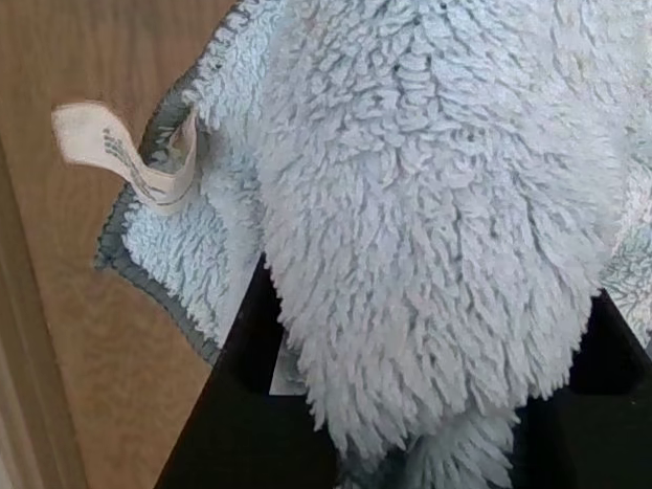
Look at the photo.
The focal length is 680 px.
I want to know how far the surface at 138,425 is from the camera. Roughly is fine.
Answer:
589 mm.
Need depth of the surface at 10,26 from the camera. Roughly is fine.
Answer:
447 mm.
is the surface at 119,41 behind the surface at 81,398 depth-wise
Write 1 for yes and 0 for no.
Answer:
0
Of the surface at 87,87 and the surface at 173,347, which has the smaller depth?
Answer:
The surface at 87,87.
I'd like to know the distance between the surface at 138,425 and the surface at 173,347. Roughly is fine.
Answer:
88 mm.
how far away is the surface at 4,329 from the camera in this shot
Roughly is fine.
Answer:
494 mm.
